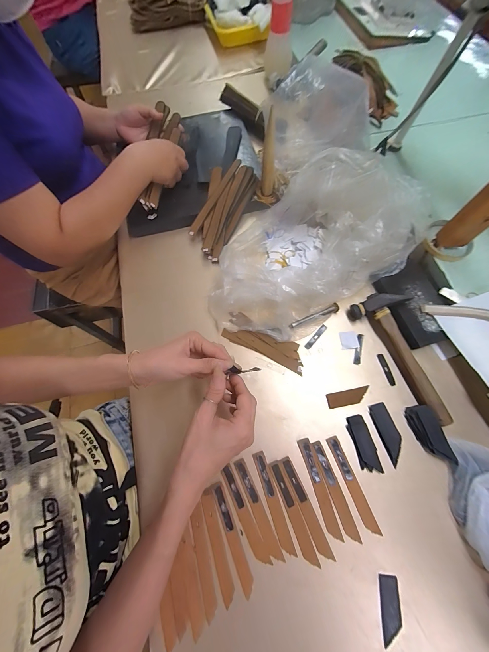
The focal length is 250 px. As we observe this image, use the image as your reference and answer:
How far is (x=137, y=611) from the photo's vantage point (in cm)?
23.4

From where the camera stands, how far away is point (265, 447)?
36.2 centimetres

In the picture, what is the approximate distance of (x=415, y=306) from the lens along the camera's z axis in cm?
41.3

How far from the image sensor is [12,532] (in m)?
0.177

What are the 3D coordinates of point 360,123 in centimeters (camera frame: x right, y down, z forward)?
(20.7, -36.1, 43.8)

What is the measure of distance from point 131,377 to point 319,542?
0.325m

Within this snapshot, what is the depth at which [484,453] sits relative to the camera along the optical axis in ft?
1.104

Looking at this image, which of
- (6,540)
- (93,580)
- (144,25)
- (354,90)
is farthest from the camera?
(144,25)

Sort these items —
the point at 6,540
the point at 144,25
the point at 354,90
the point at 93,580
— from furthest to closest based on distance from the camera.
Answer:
1. the point at 144,25
2. the point at 354,90
3. the point at 93,580
4. the point at 6,540

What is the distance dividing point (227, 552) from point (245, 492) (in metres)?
0.068

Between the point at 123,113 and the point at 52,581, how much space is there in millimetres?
710

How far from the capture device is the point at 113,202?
0.436 metres

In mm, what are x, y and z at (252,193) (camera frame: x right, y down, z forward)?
(16, -266, 495)

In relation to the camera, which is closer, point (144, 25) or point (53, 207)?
point (53, 207)

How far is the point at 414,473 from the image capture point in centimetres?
34.8

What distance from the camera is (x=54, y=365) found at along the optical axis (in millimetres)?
310

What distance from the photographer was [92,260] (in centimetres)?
55.3

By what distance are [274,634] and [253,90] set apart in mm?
1074

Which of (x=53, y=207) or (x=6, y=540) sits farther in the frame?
(x=53, y=207)

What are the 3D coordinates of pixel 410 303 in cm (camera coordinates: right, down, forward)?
(27.9, -3.8, 41.4)

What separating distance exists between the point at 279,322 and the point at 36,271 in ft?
1.774

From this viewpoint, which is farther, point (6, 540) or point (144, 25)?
point (144, 25)

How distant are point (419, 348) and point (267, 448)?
11.78 inches
